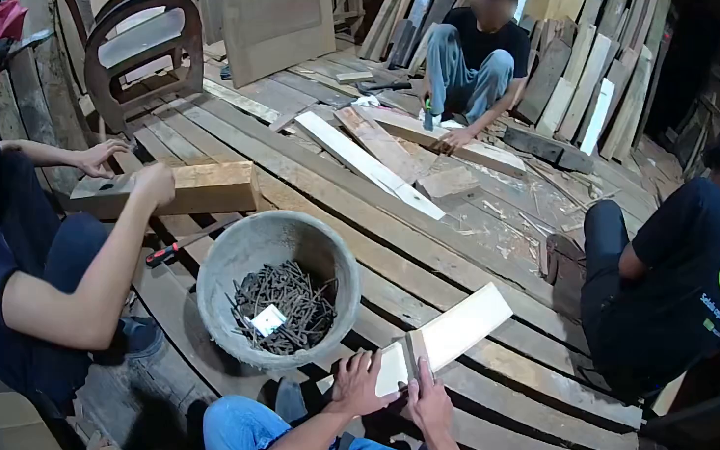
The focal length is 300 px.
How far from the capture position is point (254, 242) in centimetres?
57.8

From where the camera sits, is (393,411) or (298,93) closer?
(393,411)

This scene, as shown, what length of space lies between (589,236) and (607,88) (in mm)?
1137

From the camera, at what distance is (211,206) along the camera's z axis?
0.738 m

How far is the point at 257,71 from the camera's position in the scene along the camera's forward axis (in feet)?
4.420

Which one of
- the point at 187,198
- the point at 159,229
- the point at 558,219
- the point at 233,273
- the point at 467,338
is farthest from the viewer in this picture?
the point at 558,219

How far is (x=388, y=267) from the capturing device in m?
0.744

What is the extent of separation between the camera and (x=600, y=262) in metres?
0.653

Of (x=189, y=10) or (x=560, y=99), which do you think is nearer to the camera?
(x=189, y=10)

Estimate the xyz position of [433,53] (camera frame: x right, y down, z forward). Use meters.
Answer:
(0.297, -0.698, 1.067)

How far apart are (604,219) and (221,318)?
1.062m

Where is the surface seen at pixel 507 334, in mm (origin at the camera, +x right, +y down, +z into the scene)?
(363, 280, 654)

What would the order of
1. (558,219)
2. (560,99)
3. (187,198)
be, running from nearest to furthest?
(187,198) → (558,219) → (560,99)

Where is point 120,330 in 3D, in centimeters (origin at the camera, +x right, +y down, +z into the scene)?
(-62.9, 29.3, 57.2)

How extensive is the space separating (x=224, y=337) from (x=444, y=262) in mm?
555

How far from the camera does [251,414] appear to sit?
0.377m

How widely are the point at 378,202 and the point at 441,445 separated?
65.4cm

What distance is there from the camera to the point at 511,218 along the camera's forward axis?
1.035 meters

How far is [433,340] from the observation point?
0.639 metres

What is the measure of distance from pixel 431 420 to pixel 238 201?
68.1 centimetres

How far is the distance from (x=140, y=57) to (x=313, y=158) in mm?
945

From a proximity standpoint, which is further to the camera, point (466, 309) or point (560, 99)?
point (560, 99)

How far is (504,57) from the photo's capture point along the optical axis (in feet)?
3.016
